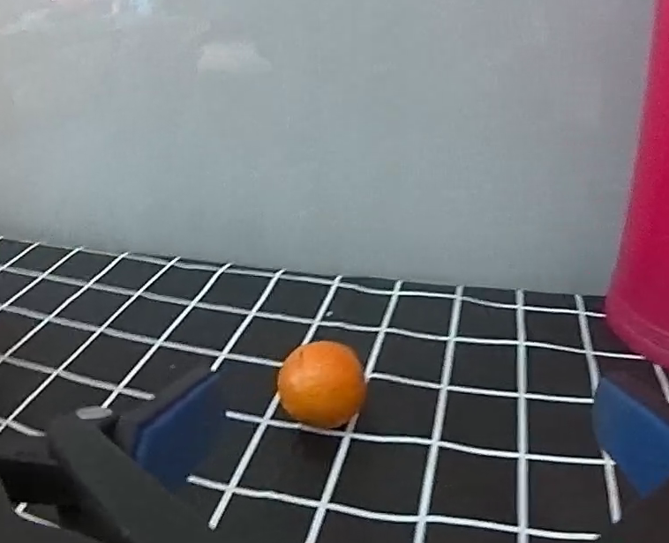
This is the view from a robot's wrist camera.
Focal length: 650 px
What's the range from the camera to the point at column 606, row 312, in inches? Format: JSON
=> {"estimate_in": 15.0}
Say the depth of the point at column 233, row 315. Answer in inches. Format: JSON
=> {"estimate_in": 15.1}
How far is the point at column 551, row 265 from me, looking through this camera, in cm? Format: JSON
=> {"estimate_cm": 43.4}
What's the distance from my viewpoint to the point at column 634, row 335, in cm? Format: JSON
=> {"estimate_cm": 34.6}
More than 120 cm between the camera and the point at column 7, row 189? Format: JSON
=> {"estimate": false}
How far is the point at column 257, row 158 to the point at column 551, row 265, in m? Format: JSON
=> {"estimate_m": 0.216}
